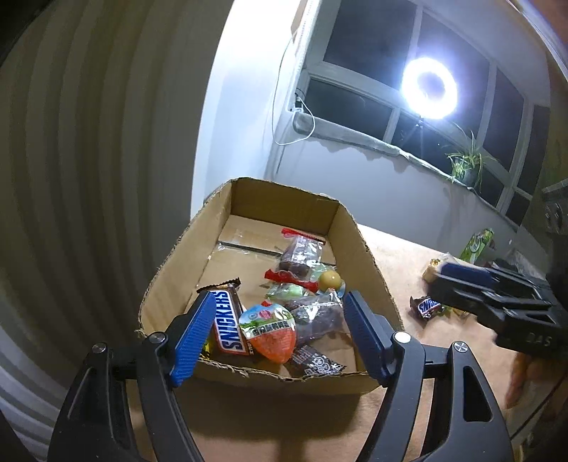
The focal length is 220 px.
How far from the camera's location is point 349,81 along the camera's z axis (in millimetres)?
1172

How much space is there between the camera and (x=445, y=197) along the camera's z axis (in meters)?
0.762

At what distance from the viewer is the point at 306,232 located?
13.08 inches

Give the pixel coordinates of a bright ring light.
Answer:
(429, 88)

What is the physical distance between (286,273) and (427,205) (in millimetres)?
884

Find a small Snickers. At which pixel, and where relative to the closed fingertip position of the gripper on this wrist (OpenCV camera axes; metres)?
[425, 307], offset (0.191, 0.059, 0.094)

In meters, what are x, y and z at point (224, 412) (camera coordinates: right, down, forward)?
(-0.036, 0.116, 0.105)

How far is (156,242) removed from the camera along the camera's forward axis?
0.625ft

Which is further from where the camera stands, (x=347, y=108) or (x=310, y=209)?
(x=347, y=108)

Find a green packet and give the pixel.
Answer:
(477, 245)

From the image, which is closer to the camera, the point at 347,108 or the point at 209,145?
the point at 209,145

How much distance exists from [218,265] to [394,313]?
0.574 feet

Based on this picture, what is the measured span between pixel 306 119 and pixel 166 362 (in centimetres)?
78.9

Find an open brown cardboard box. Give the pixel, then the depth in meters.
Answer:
[358, 249], 0.235 meters

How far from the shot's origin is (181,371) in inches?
2.47

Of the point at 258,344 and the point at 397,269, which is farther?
the point at 397,269

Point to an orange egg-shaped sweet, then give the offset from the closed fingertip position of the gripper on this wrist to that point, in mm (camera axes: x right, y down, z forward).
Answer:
(272,336), offset (-4, 32, 4)

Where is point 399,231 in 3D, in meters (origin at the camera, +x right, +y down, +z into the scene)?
(0.533, -0.017, 0.861)

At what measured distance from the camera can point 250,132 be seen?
342mm

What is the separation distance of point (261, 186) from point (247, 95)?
13.1cm

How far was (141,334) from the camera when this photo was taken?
3.28 inches

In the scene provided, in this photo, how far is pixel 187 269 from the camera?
6.56 inches
